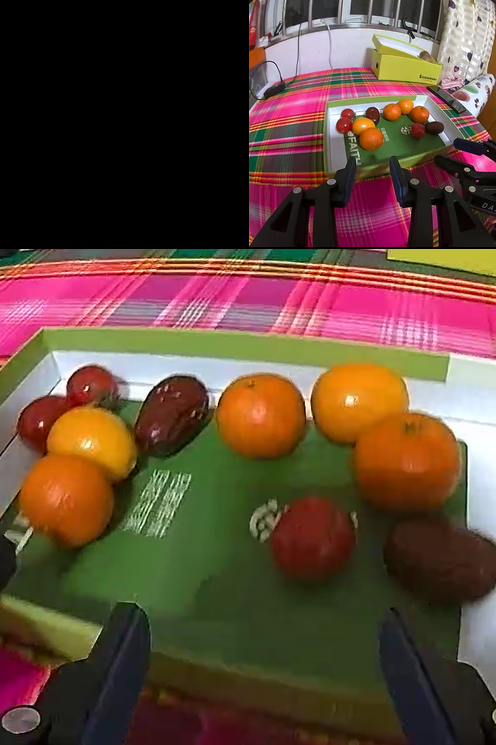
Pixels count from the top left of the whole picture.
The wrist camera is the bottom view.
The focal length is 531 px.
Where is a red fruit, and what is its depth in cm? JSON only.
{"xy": [311, 535], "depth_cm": 17.0}
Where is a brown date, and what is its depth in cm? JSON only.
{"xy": [443, 558], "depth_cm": 15.8}
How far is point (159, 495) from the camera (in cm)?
21.6
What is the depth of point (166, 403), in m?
0.221
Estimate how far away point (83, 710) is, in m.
0.078
